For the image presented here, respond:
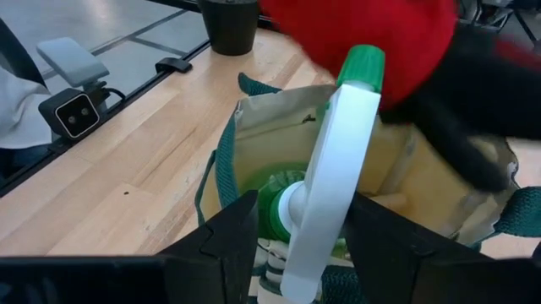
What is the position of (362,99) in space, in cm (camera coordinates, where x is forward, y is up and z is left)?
(8.7, 1.7, -2.9)

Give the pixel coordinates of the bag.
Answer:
(253, 152)

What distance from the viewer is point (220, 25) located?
0.467m

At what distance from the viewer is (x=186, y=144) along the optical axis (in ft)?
1.141

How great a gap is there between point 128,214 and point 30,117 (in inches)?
20.84

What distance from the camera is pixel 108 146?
0.337 metres

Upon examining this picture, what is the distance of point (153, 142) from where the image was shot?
0.347 m

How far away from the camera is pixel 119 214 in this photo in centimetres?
27.5

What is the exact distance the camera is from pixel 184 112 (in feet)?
1.282

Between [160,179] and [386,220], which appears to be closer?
[386,220]

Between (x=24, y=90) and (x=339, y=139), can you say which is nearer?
(x=339, y=139)

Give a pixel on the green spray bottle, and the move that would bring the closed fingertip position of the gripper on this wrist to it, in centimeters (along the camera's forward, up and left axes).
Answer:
[333, 169], offset (-2.0, 1.3, -1.0)

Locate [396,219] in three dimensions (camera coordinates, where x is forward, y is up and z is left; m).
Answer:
(0.077, -0.019, -0.036)

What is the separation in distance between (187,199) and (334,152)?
0.237 m

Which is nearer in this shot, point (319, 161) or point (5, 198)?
point (319, 161)

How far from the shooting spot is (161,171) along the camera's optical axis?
1.041 ft

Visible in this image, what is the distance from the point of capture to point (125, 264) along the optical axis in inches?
1.39

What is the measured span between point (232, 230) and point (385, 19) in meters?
0.094

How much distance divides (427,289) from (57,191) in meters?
0.348
